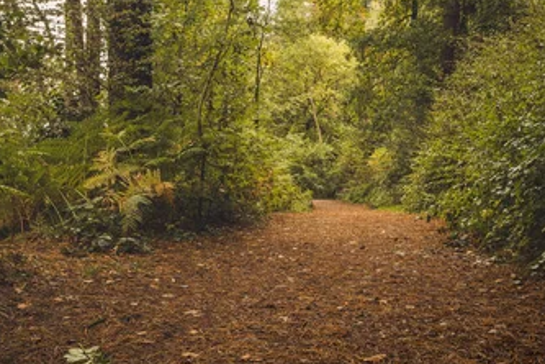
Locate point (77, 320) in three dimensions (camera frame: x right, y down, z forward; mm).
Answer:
(-1433, 1049, 3880)

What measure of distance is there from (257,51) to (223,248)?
425 centimetres

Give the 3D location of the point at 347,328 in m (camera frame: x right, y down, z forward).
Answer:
(0.55, 1.07, 3.49)

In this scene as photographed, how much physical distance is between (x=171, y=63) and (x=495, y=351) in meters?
6.06

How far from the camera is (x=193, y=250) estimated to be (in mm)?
6372

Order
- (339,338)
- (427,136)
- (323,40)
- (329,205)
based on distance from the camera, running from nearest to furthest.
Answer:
(339,338) → (427,136) → (329,205) → (323,40)

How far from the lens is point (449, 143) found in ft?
31.1

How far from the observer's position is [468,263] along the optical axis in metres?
5.24

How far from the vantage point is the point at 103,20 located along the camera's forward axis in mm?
7385

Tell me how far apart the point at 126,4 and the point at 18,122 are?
2.18m

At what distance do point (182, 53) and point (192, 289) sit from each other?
401 cm

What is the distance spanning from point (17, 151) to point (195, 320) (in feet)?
9.25

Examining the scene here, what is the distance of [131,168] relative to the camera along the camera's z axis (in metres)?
6.72

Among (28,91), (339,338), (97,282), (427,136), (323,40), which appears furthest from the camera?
(323,40)

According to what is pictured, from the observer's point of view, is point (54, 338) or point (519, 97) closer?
point (54, 338)

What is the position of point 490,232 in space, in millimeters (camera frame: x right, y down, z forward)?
(2633, 598, 5619)

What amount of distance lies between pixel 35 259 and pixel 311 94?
20804 millimetres

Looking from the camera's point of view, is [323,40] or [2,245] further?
[323,40]

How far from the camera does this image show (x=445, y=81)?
467 inches

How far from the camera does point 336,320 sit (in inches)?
145

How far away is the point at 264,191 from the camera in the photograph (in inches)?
375

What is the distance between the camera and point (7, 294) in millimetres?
4316

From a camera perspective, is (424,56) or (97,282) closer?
(97,282)
